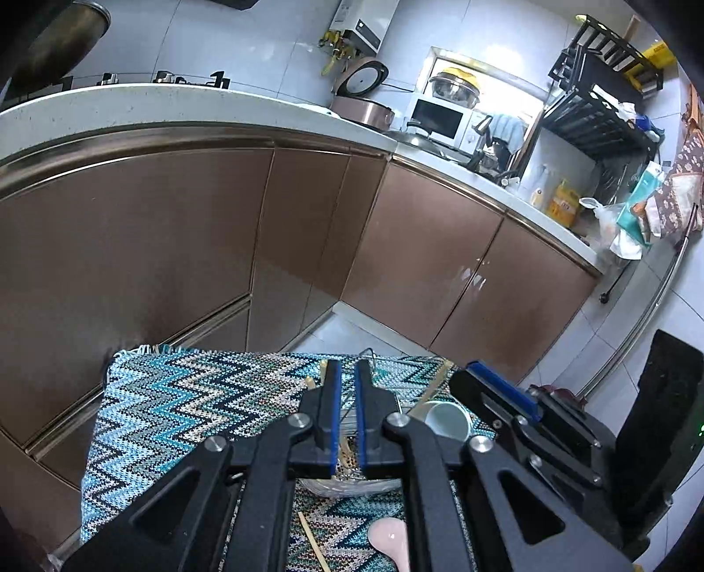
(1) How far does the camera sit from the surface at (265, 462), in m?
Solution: 0.061 m
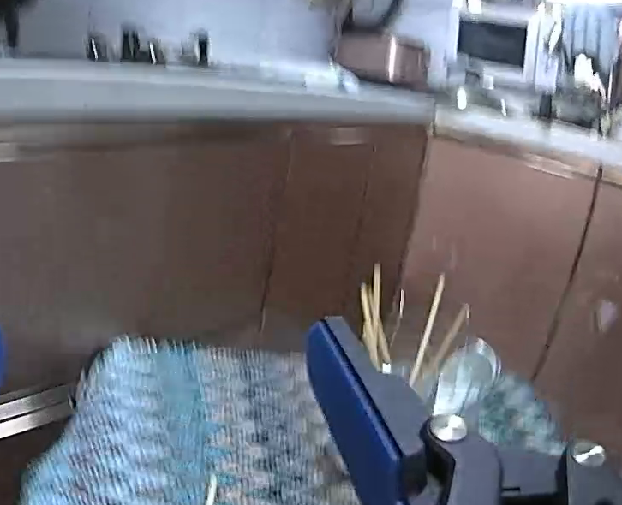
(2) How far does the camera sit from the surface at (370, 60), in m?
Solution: 1.624 m
